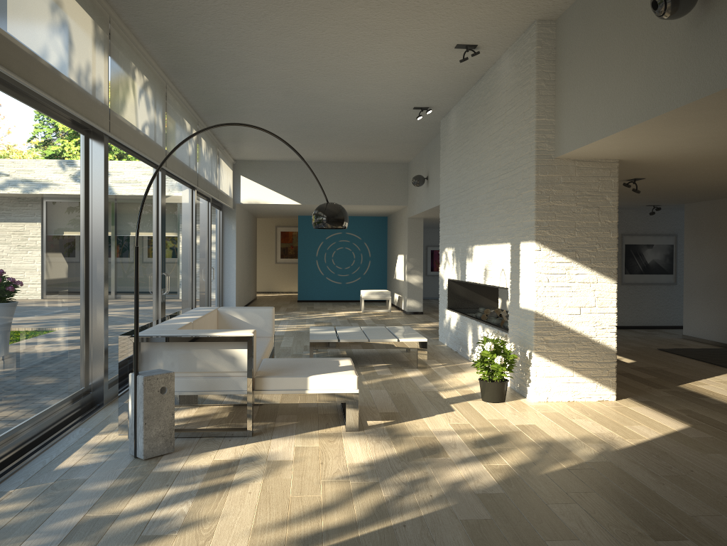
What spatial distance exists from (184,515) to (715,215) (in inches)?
319

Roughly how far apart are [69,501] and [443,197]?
6.40 m

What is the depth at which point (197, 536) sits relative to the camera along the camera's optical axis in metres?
2.59

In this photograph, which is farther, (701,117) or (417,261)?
(417,261)

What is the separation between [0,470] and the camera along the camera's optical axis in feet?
11.1

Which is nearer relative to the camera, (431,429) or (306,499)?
(306,499)

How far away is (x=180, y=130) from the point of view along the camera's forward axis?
7.45 meters

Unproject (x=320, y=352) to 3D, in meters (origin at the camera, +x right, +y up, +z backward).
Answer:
(-0.52, -1.06, -7.57)

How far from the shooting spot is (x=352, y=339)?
6.49 meters

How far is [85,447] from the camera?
3.79 metres

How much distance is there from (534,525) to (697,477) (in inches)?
46.9

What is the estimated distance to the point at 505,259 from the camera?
5757 millimetres

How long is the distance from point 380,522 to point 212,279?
819 cm

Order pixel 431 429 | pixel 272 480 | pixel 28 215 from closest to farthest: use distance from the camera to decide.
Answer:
pixel 272 480
pixel 28 215
pixel 431 429

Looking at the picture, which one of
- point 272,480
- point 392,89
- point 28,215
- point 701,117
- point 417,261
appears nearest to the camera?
point 272,480

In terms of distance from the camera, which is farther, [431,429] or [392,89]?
[392,89]

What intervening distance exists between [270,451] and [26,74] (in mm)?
2513

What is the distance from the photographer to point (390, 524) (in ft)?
8.93

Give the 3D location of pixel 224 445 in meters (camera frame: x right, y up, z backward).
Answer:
(-0.85, -1.10, -3.84)

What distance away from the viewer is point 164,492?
3074mm

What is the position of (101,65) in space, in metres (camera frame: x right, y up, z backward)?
(-1.93, 1.47, -4.65)

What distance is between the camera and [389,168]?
12.7 m

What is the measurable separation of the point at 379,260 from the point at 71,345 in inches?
470
